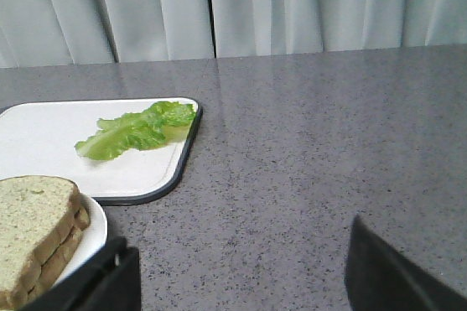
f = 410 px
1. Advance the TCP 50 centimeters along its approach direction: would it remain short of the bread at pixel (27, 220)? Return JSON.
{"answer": false}
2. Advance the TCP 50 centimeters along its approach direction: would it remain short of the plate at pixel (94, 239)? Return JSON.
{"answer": false}
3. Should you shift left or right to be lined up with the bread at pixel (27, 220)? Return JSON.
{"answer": "left"}
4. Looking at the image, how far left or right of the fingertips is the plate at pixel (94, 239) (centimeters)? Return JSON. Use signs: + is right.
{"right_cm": -12.6}
